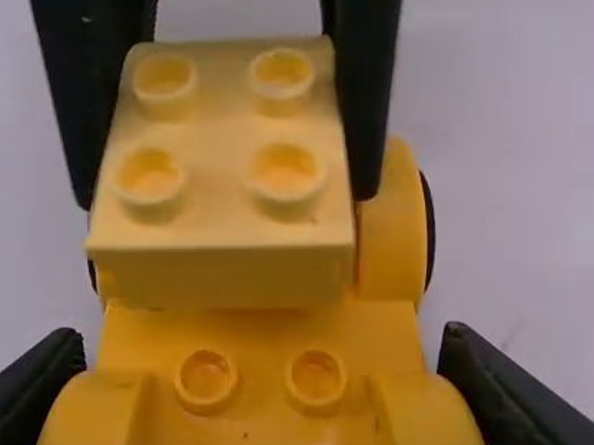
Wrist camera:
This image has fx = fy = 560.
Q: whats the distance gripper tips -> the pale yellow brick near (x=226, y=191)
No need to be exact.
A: around 37 millimetres
